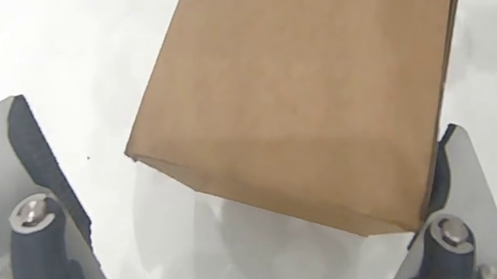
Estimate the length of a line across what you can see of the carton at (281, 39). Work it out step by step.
Physical size ≈ 7.9 cm
Edge pixels: (175, 11), (444, 84)
Apparent size = √((444 − 175)² + (84 − 11)²) = 279 px
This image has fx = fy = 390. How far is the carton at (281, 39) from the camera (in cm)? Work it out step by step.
Depth = focal length × physical size / apparent size = 390 × 7.9 / 279 = 11.0 cm
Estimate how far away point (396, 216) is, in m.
0.092
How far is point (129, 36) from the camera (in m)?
0.213
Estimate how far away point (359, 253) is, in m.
0.164
